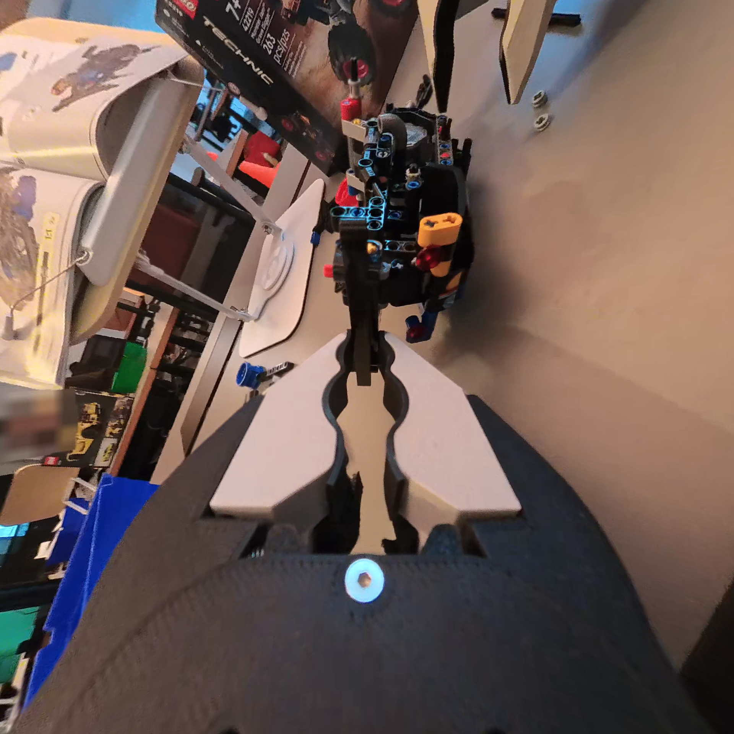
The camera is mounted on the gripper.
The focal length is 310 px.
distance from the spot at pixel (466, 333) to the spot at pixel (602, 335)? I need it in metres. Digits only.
0.062
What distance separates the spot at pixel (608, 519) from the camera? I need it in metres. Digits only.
0.109
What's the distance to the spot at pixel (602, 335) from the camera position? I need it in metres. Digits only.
0.126
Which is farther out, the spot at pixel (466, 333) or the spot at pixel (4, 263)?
spot at pixel (4, 263)
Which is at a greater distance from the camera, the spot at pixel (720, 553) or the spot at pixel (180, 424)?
spot at pixel (180, 424)
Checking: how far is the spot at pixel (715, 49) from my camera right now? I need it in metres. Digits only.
0.125
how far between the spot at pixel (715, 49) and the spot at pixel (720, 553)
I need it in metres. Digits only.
0.190
